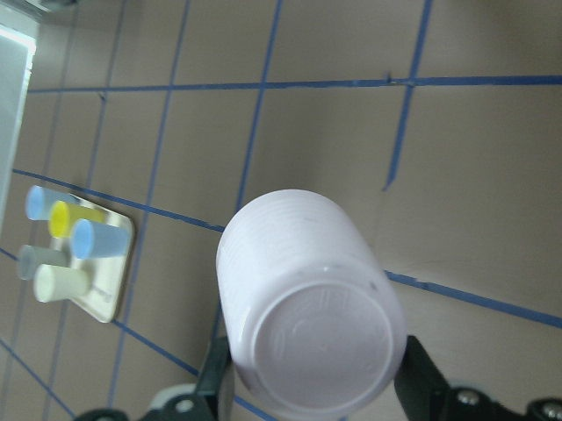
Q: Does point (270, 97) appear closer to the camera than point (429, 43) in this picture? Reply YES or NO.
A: NO.
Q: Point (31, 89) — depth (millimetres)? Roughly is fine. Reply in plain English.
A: The distance between the lens and point (31, 89) is 1200 millimetres.
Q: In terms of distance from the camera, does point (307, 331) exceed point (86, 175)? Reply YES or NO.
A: NO.
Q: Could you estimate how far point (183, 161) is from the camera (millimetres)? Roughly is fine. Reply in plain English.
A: The camera is separated from point (183, 161) by 744 millimetres.
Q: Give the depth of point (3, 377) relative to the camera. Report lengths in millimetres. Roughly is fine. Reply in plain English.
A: The distance from the camera to point (3, 377) is 1094 millimetres.
